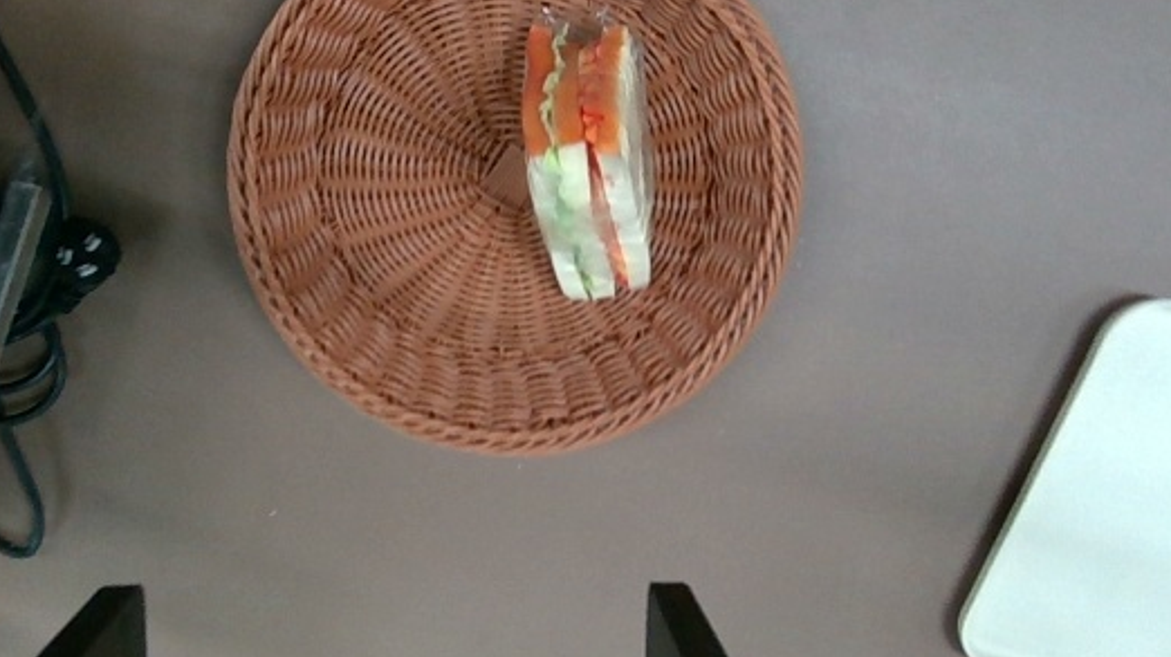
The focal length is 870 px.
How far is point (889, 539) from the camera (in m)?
0.55
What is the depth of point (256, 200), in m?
0.45
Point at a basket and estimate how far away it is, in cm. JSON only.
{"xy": [355, 283], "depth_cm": 50.0}
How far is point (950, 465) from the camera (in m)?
0.54
